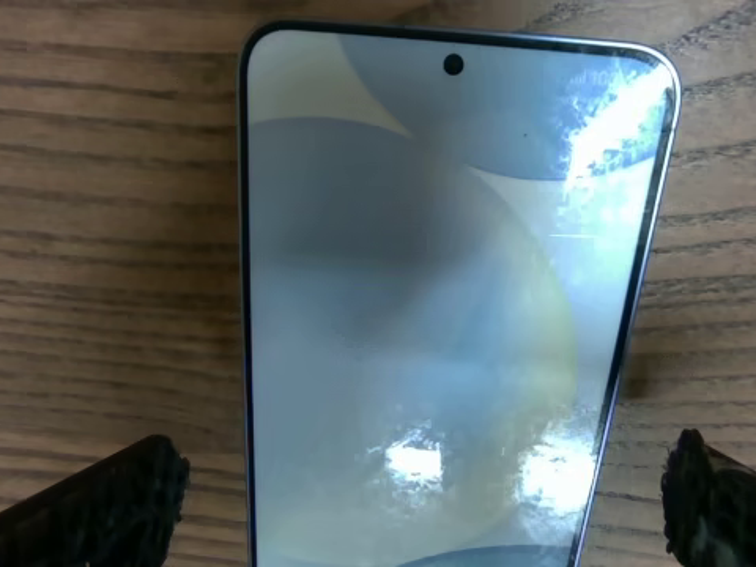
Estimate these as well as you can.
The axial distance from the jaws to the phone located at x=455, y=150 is 1.9 centimetres.
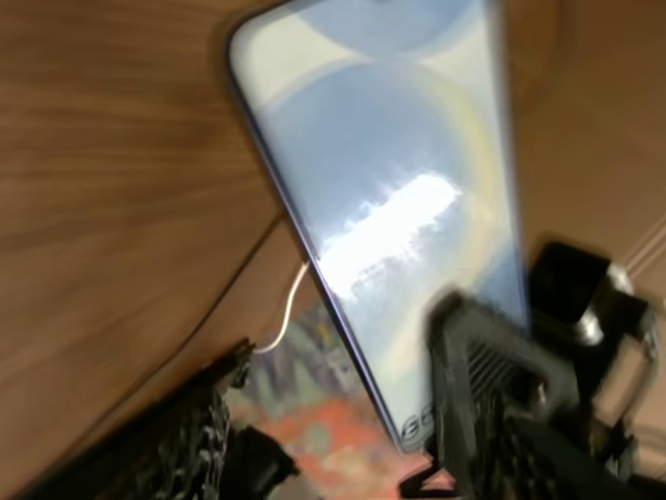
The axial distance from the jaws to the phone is 4.3 centimetres.
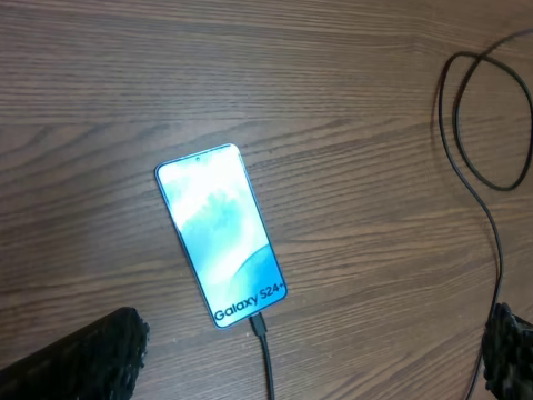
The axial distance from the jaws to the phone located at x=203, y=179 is 22.6 centimetres.
